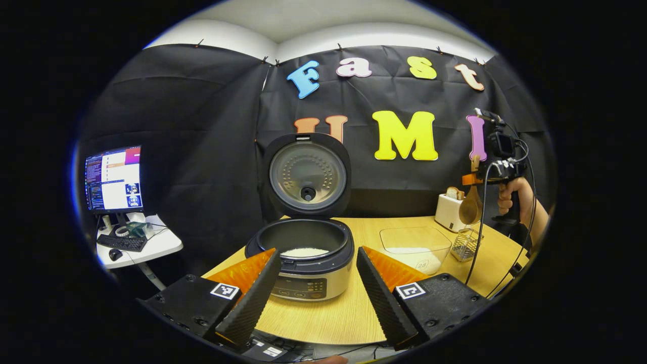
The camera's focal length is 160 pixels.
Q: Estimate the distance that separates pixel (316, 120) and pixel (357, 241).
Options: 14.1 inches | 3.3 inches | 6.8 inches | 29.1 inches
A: 29.1 inches
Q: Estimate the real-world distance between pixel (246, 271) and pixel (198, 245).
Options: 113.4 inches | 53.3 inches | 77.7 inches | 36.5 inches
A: 36.5 inches
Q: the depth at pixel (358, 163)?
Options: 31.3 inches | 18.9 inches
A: 31.3 inches
